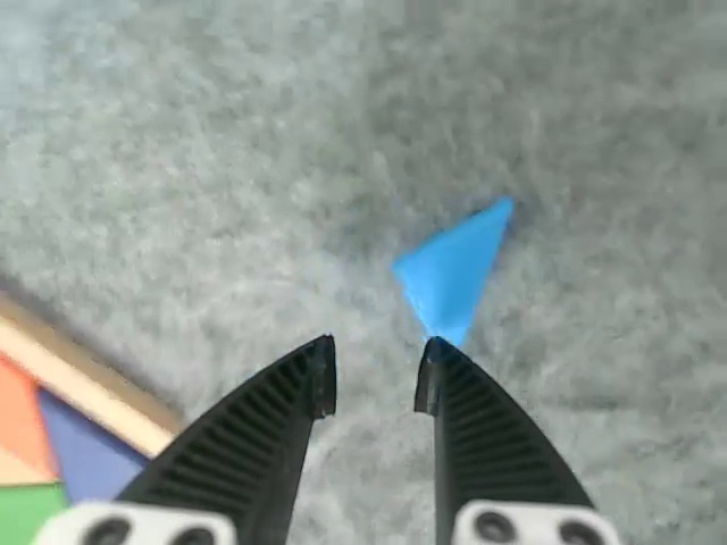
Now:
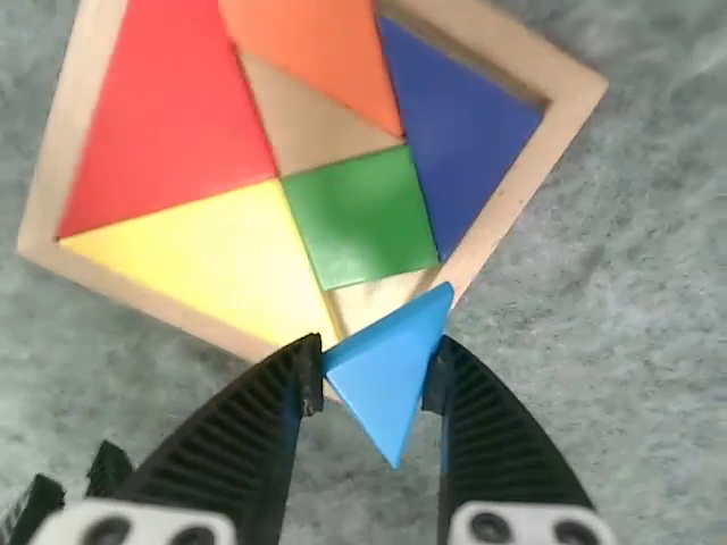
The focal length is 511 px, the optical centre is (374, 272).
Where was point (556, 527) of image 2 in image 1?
on the gripper
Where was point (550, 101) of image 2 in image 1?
hidden
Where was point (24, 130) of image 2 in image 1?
out of view
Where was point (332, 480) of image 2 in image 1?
out of view
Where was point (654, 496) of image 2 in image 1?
out of view
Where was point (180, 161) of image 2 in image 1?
out of view
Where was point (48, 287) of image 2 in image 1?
out of view
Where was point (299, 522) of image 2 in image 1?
out of view
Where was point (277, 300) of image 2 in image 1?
out of view
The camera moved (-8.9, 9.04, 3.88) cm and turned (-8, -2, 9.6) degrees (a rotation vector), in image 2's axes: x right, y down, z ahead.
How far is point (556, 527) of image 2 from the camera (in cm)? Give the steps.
In image 1: it moves with the camera, so can't triangulate
Depth by eye ≈ 7.4 cm
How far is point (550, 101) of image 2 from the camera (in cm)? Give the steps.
In image 1: hidden, so can't triangulate
Depth by eye ≈ 13.1 cm
